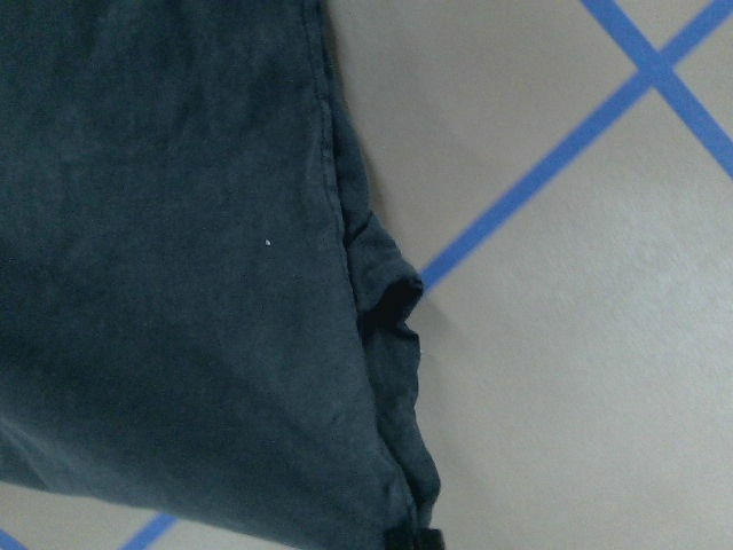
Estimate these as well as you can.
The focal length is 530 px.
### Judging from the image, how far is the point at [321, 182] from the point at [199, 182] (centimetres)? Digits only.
5.3

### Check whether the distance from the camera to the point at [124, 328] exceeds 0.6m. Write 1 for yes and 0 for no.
0

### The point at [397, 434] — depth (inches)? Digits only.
8.2

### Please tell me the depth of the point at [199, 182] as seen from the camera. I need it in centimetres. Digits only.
22.9

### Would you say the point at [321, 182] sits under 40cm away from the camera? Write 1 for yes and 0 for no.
1

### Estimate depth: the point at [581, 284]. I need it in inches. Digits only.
9.4

